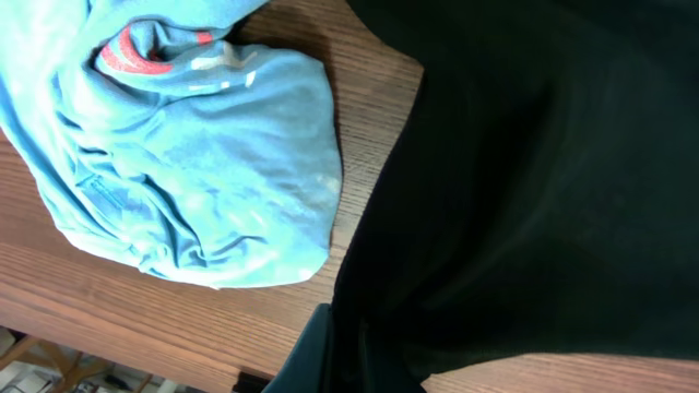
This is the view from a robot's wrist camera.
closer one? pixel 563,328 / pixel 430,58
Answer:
pixel 430,58
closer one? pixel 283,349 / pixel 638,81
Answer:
pixel 638,81
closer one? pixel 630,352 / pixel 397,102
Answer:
pixel 397,102
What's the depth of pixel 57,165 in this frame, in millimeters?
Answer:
239 millimeters
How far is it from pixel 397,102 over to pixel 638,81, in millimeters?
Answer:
111 millimeters
